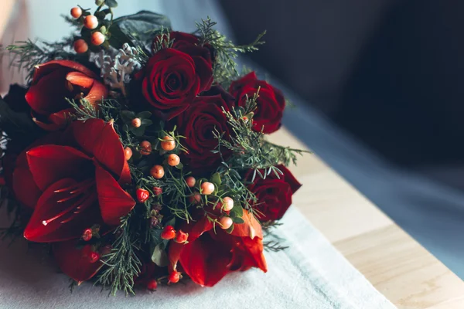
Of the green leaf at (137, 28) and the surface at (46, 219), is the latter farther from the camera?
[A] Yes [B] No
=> [B] No
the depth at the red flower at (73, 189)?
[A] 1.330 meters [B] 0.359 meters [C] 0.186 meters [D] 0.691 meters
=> [D] 0.691 meters
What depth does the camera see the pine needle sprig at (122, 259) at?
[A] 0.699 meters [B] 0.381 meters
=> [A] 0.699 meters
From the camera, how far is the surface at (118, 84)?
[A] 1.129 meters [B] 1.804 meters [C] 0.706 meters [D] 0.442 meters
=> [C] 0.706 meters
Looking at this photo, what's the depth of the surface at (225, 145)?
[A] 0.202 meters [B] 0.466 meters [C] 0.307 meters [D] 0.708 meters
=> [D] 0.708 meters
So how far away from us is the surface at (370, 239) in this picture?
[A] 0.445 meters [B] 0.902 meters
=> [B] 0.902 meters
